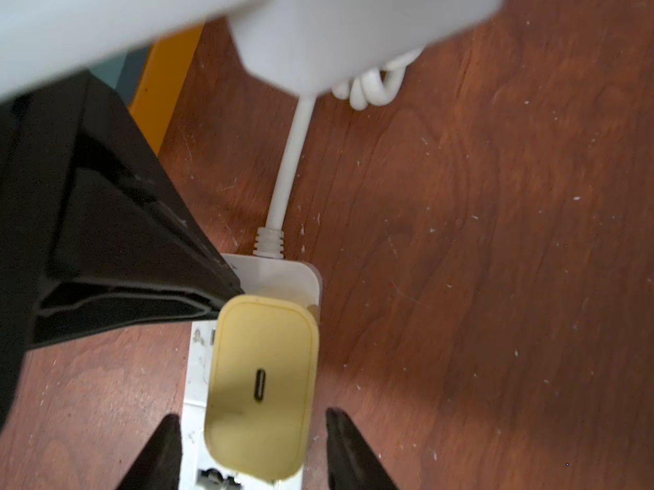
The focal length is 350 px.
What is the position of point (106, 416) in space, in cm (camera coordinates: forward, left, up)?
(16.0, 11.0, -8.0)

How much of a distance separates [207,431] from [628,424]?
160 millimetres

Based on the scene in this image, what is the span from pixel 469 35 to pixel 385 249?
0.096 metres

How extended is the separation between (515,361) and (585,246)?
5.1cm

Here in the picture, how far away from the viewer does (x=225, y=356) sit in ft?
0.288

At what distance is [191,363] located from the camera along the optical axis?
0.130 meters

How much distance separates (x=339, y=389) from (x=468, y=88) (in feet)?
0.442

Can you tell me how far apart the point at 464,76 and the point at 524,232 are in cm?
6.7

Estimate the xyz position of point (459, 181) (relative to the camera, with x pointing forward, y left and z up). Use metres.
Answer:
(0.164, -0.055, 0.026)

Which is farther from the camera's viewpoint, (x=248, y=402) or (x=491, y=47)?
(x=491, y=47)

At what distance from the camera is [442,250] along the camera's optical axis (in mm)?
162

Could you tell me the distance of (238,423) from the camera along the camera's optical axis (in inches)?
3.40

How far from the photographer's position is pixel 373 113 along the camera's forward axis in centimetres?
16.6

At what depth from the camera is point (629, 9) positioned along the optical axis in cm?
16.8

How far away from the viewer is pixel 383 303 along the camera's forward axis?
0.528 feet

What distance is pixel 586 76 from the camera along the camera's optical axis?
166mm

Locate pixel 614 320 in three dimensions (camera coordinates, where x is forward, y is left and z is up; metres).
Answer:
(0.160, -0.109, -0.027)

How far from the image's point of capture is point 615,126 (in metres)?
0.165

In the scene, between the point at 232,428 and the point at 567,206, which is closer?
the point at 232,428

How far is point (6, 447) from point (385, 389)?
197 mm

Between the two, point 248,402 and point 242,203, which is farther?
point 242,203
